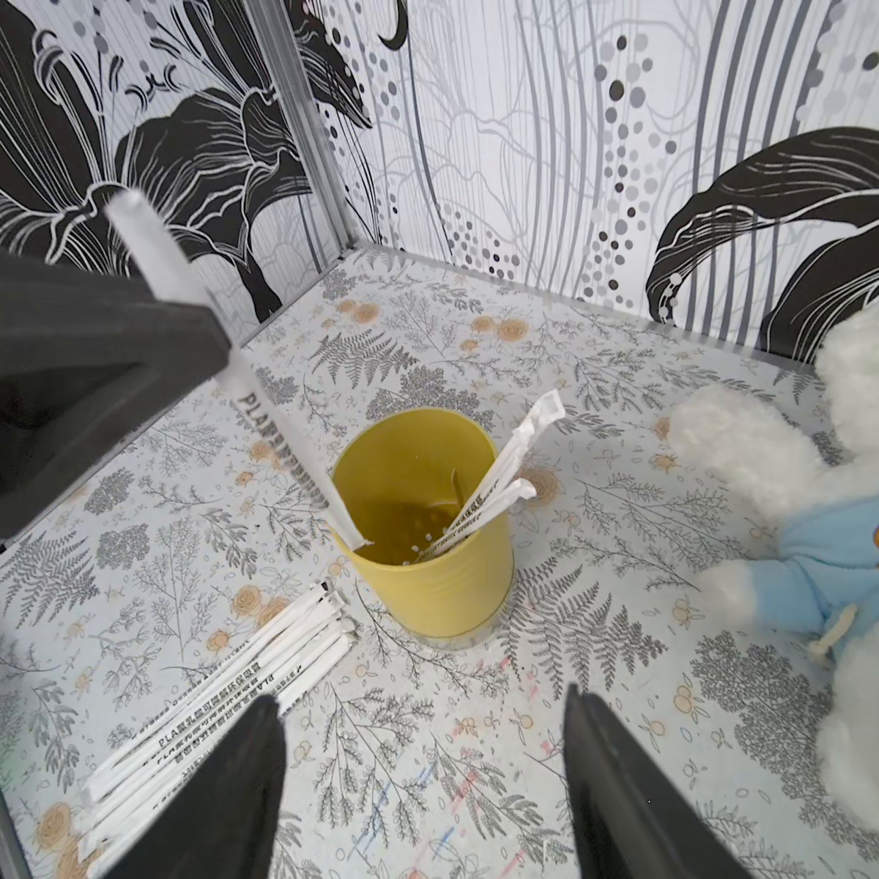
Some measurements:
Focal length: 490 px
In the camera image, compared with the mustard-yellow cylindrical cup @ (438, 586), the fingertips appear lower.
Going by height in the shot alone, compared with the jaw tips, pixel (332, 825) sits lower.
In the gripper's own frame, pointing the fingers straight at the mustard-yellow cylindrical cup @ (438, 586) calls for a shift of 0.006 m right and 0.117 m down.
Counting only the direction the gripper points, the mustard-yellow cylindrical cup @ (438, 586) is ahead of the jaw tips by 0.165 m.
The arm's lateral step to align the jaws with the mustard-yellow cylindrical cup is 0.006 m right.
